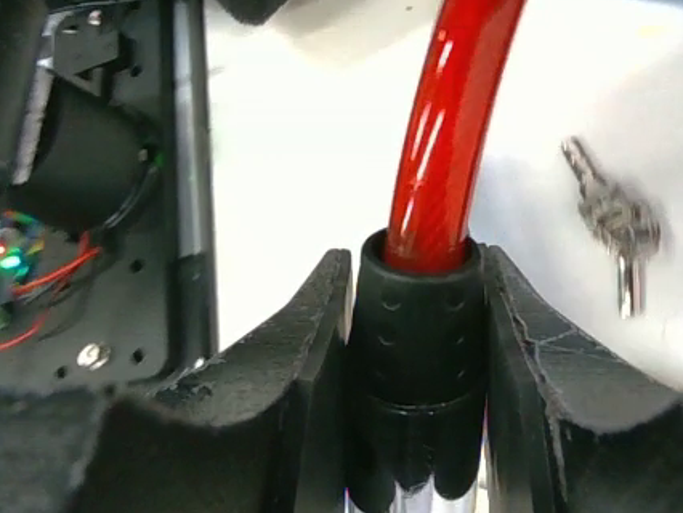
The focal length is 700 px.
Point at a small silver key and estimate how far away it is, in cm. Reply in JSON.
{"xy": [616, 212], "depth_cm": 25.7}
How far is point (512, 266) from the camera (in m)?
0.128
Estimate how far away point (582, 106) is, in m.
0.277
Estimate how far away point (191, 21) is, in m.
0.348
